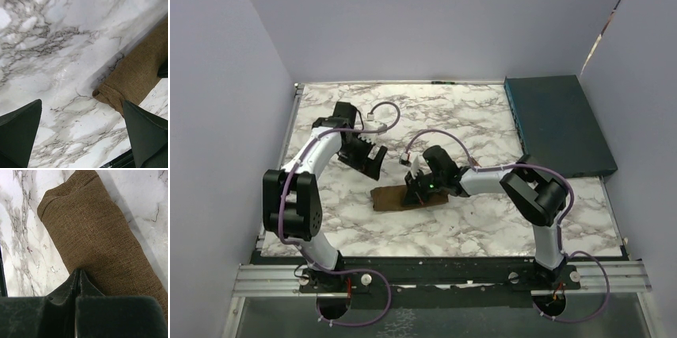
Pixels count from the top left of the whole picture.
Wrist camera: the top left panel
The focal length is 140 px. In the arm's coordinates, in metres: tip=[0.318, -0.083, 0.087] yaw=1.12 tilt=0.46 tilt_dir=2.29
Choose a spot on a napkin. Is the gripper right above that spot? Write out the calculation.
Napkin: at (115, 93)
Spot straight below the gripper: (74, 77)
Error right in the image ≈ 0.055 m
Error up in the image ≈ -0.015 m
Image right, in the arm's axes = (cos(yaw), sin(yaw)) = (cos(1.12), sin(1.12)) = (0.436, 0.900)
Image up, in the arm's axes = (-sin(yaw), cos(yaw)) = (-0.900, 0.436)
Move = error right * image right + error up * image up = 0.055 * (0.436, 0.900) + (-0.015) * (-0.900, 0.436) = (0.037, 0.043) m
Target = tip + move = (0.318, -0.083) + (0.037, 0.043) = (0.355, -0.040) m
Distance to move = sqrt(0.037^2 + 0.043^2) = 0.057 m
Lined up (within 0.02 m)? 0.057 >= 0.02, so no
